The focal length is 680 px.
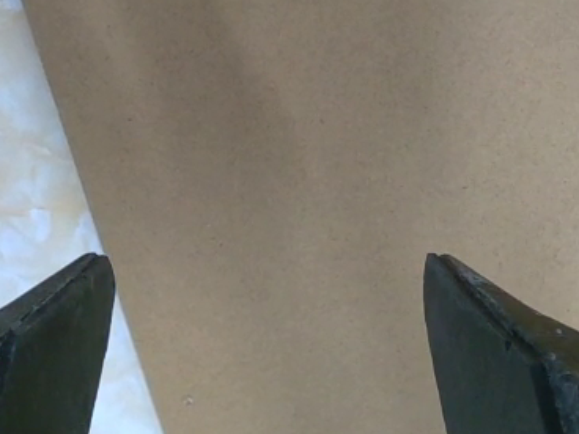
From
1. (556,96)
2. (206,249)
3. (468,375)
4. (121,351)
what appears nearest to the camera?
(468,375)

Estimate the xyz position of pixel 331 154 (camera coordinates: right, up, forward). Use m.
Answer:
(0.012, 0.019, 0.208)

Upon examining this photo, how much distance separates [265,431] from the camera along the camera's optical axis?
0.262m

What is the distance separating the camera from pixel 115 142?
8.33 inches

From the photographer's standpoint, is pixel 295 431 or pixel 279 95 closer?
pixel 279 95

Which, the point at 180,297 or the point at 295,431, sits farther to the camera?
the point at 295,431

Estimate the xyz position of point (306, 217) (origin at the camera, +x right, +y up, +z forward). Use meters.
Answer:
(0.005, 0.000, 0.218)

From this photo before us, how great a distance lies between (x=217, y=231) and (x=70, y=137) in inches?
2.21

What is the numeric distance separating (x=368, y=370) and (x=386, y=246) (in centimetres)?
5.1

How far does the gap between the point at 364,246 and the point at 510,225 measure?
1.80 inches

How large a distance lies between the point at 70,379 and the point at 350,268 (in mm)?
124

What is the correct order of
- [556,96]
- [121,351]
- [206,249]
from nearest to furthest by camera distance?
[556,96], [206,249], [121,351]

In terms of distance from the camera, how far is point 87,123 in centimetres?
20.9

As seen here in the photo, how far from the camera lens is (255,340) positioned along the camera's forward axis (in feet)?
0.796

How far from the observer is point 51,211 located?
22.5cm

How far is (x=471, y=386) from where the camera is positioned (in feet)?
0.375

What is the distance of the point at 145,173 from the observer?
216mm

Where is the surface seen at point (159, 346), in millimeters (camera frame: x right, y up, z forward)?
(-47, -47, 247)

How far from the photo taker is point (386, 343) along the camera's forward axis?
0.238 m

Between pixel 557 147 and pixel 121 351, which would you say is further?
pixel 121 351

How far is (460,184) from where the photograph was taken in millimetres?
209

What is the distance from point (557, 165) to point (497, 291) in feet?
0.338

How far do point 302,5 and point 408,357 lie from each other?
0.126 meters
